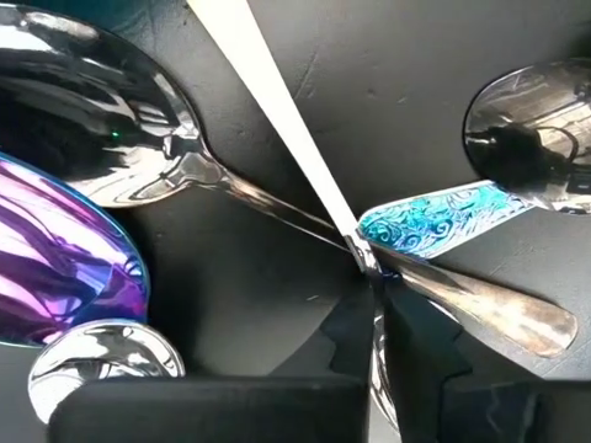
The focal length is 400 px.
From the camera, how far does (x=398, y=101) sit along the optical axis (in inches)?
4.09

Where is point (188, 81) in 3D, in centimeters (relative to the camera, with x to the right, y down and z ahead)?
(-2.5, -3.4, 10.0)

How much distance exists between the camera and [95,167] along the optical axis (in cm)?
10.3

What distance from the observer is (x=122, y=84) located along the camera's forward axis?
9.7 centimetres

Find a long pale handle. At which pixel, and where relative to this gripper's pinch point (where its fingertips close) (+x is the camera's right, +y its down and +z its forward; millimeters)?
(272, 111), offset (-27, -48, -5)

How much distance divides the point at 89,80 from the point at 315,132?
5.4 centimetres

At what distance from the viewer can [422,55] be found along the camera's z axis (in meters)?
0.101

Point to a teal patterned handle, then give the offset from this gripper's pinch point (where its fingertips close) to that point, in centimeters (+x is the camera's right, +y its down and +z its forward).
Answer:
(445,219), offset (2.1, -2.1, 0.1)

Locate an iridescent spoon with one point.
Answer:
(26, 265)

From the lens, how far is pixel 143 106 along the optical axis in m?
0.099

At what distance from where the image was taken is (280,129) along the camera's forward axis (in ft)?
0.340

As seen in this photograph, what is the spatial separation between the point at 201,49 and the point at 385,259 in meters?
0.072

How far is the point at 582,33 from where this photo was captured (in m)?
0.094

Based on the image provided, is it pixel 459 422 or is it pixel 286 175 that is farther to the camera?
pixel 286 175

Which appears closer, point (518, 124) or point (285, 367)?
point (285, 367)

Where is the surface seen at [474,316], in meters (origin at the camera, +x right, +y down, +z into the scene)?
(0.055, 0.029, 0.116)

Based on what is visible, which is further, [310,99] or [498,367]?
[310,99]

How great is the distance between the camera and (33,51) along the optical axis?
0.095 meters

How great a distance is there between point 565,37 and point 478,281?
7.0cm

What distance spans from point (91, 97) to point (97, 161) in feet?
0.049
